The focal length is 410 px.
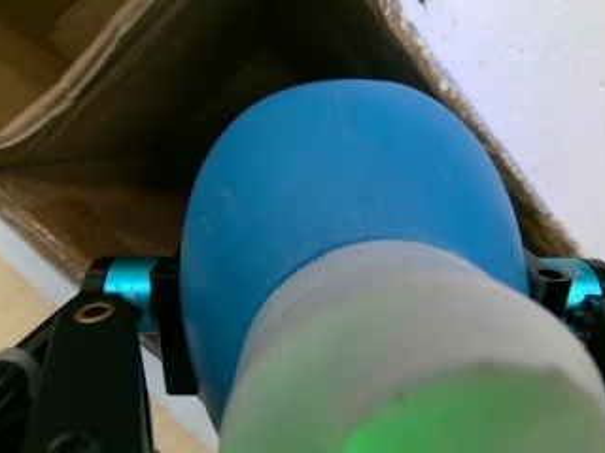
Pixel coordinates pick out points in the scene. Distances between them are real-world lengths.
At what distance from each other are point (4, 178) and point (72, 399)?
6.7 centimetres

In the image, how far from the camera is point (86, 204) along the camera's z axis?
0.418 ft

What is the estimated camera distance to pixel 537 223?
0.10 meters

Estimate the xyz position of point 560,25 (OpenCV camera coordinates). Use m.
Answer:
(0.161, -0.126, 0.253)

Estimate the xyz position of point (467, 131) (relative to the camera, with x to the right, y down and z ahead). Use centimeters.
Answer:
(3.8, -2.2, 9.3)

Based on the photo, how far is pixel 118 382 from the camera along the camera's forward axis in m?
0.07

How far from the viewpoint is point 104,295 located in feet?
0.28

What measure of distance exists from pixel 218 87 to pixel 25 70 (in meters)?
0.10

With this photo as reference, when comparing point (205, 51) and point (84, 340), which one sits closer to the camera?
point (84, 340)

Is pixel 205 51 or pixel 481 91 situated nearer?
pixel 205 51

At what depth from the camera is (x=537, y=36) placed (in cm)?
25.4

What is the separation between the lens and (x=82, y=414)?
0.06m

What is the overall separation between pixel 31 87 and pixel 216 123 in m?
0.10

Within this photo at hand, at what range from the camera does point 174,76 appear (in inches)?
6.05

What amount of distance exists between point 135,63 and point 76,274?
6.0 centimetres

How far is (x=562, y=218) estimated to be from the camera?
0.28 meters

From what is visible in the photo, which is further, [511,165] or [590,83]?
[590,83]
